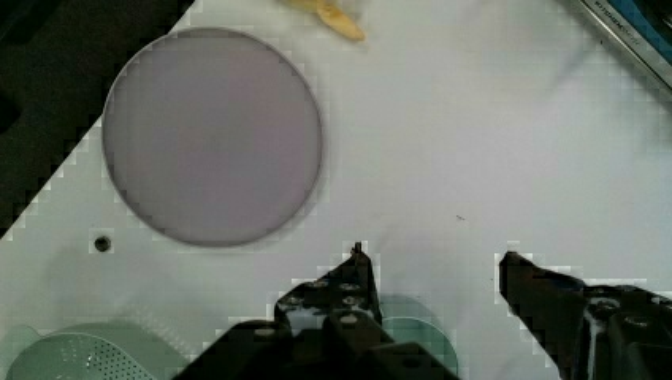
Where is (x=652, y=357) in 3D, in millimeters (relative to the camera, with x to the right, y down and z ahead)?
(56, 32, 89)

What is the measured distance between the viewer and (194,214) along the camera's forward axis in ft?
1.683

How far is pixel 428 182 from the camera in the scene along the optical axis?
1.731ft

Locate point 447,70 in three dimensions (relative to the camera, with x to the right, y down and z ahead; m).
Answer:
(0.113, -0.125, 0.533)

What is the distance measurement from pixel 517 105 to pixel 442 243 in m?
0.171

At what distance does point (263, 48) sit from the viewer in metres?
0.521

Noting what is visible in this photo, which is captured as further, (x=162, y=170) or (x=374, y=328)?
(x=162, y=170)

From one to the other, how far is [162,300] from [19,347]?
0.158 m

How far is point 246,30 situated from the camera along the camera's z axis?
20.62 inches

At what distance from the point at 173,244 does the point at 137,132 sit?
12.4 cm

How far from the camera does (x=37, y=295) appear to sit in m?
0.520

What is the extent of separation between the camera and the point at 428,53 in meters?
0.533

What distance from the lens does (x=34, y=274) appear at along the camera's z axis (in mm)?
520

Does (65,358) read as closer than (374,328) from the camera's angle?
No

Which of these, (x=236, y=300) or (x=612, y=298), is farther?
(x=236, y=300)

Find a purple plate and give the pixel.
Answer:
(213, 136)

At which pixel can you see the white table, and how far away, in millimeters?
[474, 141], 530 millimeters

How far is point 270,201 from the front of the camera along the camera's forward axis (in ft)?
1.697
